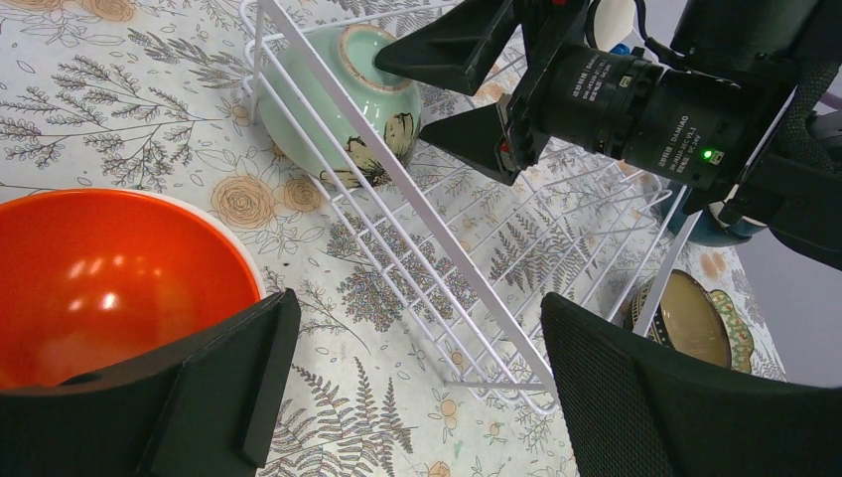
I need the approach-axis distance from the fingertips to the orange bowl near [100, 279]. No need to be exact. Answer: 4 cm
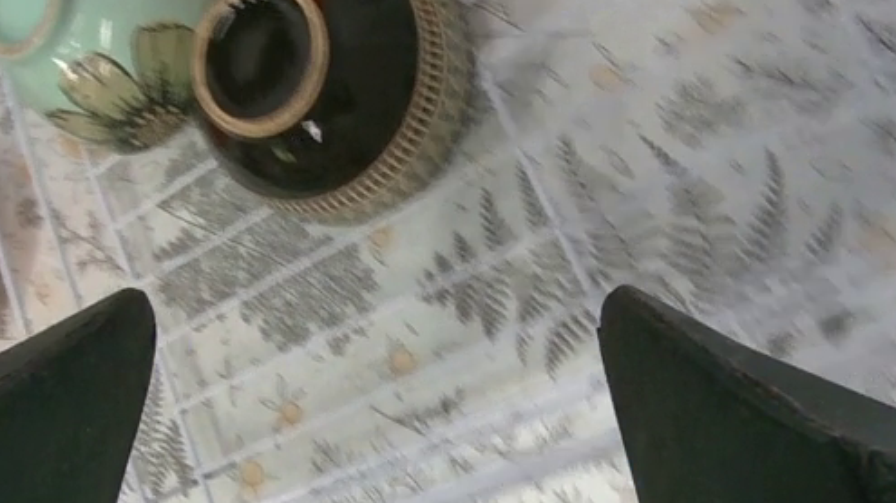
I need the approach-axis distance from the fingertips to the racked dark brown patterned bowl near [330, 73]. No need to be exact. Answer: 11 cm
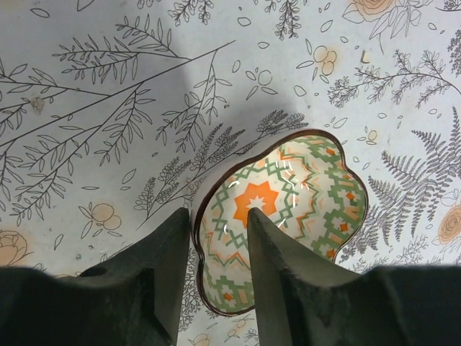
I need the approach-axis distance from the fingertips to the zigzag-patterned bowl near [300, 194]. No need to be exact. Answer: 3 cm
